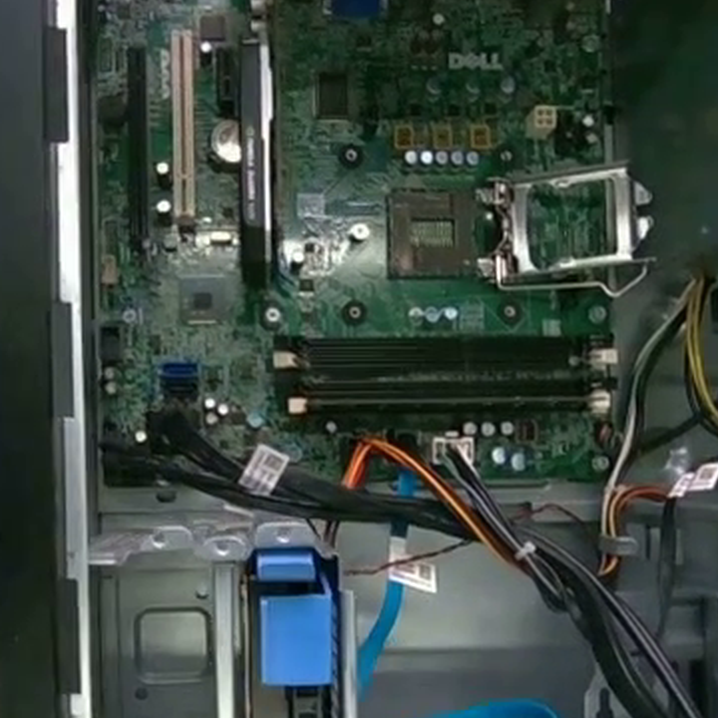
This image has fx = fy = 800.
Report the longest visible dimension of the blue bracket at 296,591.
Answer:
Probably 4.0 cm.
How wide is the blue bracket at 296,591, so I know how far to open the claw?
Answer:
roughly 2.2 cm
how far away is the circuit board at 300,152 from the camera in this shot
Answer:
Roughly 37.3 cm.
